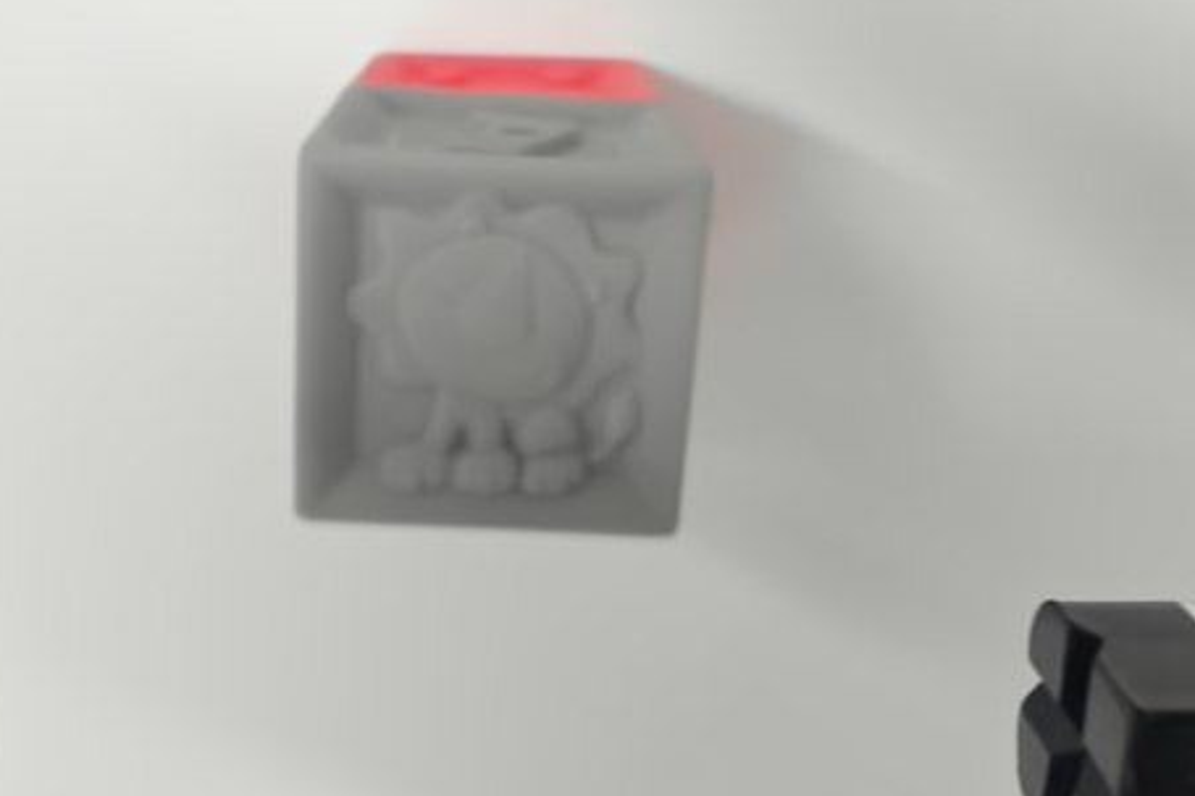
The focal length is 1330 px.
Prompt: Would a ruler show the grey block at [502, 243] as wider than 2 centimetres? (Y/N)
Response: Y

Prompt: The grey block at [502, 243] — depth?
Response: about 17.7 centimetres

